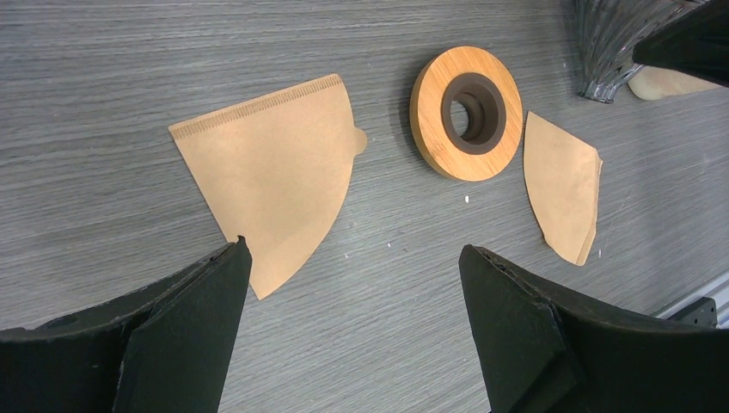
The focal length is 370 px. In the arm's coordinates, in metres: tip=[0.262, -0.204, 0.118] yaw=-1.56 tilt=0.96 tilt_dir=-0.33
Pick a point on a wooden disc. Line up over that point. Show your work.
Wooden disc: pixel (469, 157)
Where the gripper would land: (290, 237)
Gap right in the image ≈ 0.129 m
Gap up in the image ≈ 0.058 m
Image right, in the arm's axes = (cos(yaw), sin(yaw)) = (cos(-1.56), sin(-1.56)) = (0.011, -1.000)
Image up, in the arm's axes = (-sin(yaw), cos(yaw)) = (1.000, 0.011)
Move = gap right · image right + gap up · image up = 0.129 · (0.011, -1.000) + 0.058 · (1.000, 0.011) = (0.059, -0.128) m
New position = tip + move = (0.262, -0.204) + (0.059, -0.128) = (0.321, -0.332) m
Length of the move = √(0.059² + (-0.128)²) = 0.141 m
Lined up already (within 0.02 m)? 0.141 ≥ 0.02, so no
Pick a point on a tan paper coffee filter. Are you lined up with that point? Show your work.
Tan paper coffee filter: pixel (269, 150)
Where the gripper would land: (290, 237)
Gap right in the image ≈ -0.014 m
Gap up in the image ≈ 0.056 m
Image right, in the arm's axes = (cos(yaw), sin(yaw)) = (cos(-1.56), sin(-1.56)) = (0.011, -1.000)
Image up, in the arm's axes = (-sin(yaw), cos(yaw)) = (1.000, 0.011)
Move = gap right · image right + gap up · image up = -0.014 · (0.011, -1.000) + 0.056 · (1.000, 0.011) = (0.056, 0.015) m
New position = tip + move = (0.262, -0.204) + (0.056, 0.015) = (0.318, -0.189) m
Length of the move = √(0.056² + 0.015²) = 0.058 m
Lined up (within 0.02 m)? 0.058 ≥ 0.02, so no
